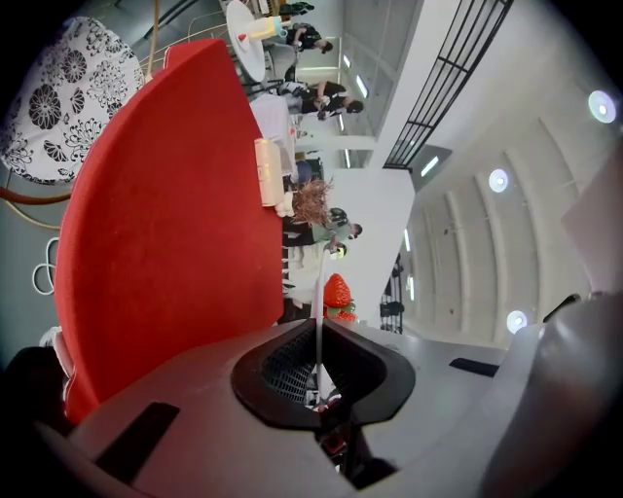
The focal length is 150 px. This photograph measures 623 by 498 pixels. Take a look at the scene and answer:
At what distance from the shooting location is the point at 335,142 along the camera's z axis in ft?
9.304

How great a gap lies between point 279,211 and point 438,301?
6107 millimetres

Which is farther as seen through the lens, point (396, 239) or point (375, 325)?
point (375, 325)

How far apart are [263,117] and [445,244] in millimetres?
5969

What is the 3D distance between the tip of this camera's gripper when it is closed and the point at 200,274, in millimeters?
205

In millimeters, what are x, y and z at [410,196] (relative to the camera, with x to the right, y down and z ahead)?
(2508, -1339, 3389)

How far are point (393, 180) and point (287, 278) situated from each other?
11.980 feet

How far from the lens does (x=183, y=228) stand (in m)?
0.164

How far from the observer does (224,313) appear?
245mm

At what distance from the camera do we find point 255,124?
0.377 metres

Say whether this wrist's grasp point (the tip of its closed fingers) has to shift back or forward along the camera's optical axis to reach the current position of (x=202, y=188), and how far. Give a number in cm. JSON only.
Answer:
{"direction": "forward", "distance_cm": 9.2}

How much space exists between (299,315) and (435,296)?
506.8 centimetres

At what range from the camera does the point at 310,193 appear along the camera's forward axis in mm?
583

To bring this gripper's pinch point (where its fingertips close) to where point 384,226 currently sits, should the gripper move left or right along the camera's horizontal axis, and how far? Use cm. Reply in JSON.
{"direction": "right", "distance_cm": 164.8}

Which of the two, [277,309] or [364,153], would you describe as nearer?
[277,309]

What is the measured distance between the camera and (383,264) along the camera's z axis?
3204mm

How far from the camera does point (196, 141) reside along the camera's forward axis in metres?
0.168

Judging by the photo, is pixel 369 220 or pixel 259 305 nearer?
pixel 259 305

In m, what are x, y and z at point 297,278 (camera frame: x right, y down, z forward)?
(-0.378, 0.665, 3.087)

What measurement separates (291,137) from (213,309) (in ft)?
5.908

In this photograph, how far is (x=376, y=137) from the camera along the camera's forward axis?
2.712 m

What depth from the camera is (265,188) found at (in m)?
0.448

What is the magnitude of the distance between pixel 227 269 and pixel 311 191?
17.70 inches

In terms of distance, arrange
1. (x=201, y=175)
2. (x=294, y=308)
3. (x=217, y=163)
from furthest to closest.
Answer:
(x=294, y=308) > (x=217, y=163) > (x=201, y=175)

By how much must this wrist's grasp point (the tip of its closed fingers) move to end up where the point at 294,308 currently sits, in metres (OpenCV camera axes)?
(-0.339, 0.931, 2.138)

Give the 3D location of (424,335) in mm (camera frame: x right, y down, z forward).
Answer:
(4084, 3271, 4262)

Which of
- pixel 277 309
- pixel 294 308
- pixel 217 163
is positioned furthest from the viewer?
pixel 294 308
